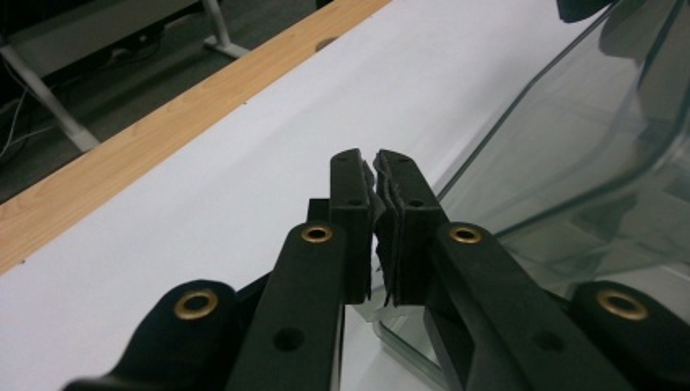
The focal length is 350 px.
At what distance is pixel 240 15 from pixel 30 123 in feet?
3.718

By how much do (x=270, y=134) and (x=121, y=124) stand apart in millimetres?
1418

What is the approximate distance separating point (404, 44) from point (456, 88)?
9.1cm

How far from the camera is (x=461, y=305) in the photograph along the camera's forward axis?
0.064 m

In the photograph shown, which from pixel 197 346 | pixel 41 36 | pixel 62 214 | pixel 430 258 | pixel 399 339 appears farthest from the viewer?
pixel 41 36

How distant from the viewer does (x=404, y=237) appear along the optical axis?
0.082 metres

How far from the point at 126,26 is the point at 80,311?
5.015 feet

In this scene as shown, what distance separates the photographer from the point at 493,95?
0.307 meters

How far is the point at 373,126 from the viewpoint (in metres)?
0.292

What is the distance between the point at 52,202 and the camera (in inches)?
11.47

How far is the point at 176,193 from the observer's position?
262 mm

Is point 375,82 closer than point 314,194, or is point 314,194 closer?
point 314,194

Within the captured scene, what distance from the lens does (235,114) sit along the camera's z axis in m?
0.316

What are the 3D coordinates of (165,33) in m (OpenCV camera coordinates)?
(-0.957, -0.866, 1.879)

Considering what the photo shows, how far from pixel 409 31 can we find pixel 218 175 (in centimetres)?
26.5

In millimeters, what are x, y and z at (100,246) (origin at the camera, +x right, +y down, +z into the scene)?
(-164, 35, 236)

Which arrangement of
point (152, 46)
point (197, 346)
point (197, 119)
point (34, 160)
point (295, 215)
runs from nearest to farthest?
point (197, 346), point (295, 215), point (197, 119), point (34, 160), point (152, 46)

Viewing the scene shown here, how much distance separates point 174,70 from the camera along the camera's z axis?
1650 millimetres

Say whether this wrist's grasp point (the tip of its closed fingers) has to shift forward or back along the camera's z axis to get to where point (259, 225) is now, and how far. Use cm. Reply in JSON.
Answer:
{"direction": "forward", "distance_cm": 12.5}

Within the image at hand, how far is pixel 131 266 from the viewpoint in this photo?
22.5 centimetres

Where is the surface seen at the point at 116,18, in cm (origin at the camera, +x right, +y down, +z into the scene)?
(-85.9, -66.6, 132.2)

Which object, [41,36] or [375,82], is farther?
[41,36]

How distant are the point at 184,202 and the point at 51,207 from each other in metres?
0.130

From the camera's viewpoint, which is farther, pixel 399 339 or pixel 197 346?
pixel 399 339

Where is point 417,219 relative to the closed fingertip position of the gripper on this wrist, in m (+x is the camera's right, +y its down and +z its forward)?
(0.006, -0.001, -0.031)

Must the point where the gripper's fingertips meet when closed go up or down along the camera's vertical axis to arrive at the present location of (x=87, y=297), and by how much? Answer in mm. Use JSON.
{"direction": "down", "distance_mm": 56}

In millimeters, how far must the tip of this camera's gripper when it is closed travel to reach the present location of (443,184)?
147
